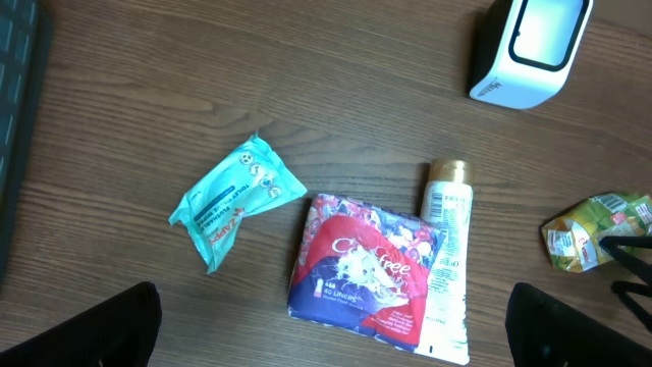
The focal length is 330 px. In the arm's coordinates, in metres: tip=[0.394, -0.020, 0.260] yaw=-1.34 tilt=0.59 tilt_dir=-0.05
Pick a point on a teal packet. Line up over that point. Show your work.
Teal packet: at (250, 185)
Spot straight below the gripper: (279, 241)
Offset right in the picture ≈ -0.032 m
Offset up in the picture ≈ 0.057 m
Picture right, in the arm's axes = (cos(yaw), sin(yaw)) = (cos(-1.34), sin(-1.34)) = (0.229, -0.973)
Picture up, in the arm's axes = (-sin(yaw), cos(yaw)) = (0.973, 0.229)
Move = offset right × picture right + offset up × picture up = -0.032 × (0.229, -0.973) + 0.057 × (0.973, 0.229) = (0.048, 0.044) m
Goal = tip + move = (0.394, -0.020) + (0.048, 0.044) = (0.442, 0.024) m
Length of the move = √(0.048² + 0.044²) = 0.065 m
Already lined up (within 0.02 m)? 0.065 ≥ 0.02, so no
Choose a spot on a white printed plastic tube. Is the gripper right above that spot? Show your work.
White printed plastic tube: at (449, 192)
Spot straight below the gripper: (279, 241)
Offset right in the picture ≈ 0.170 m
Offset up in the picture ≈ 0.053 m
Picture right, in the arm's axes = (cos(yaw), sin(yaw)) = (cos(-1.34), sin(-1.34)) = (0.229, -0.973)
Picture up, in the arm's axes = (-sin(yaw), cos(yaw)) = (0.973, 0.229)
Move = offset right × picture right + offset up × picture up = 0.170 × (0.229, -0.973) + 0.053 × (0.973, 0.229) = (0.090, -0.153) m
Goal = tip + move = (0.394, -0.020) + (0.090, -0.153) = (0.484, -0.173) m
Length of the move = √(0.090² + (-0.153)²) = 0.178 m
Lined up (within 0.02 m)? 0.178 ≥ 0.02, so no
